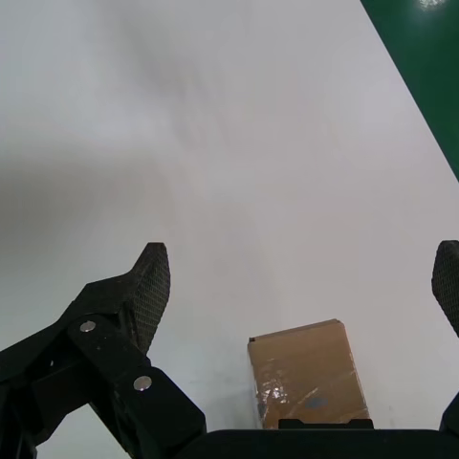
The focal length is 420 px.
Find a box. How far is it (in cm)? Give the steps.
Position in the image: (303, 368)
Endpoints: (256, 389), (354, 368)
Span in pixels = √((354 - 256)² + (389 - 368)²) = 100 px
Real span ≈ 5.0 cm
Distance from the camera = focal length × real span / span in pixels = 420 × 5.0 / 100 = 21.0 cm
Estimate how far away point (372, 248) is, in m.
0.479
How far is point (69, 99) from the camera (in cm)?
56.3
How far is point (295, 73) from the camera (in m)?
0.578
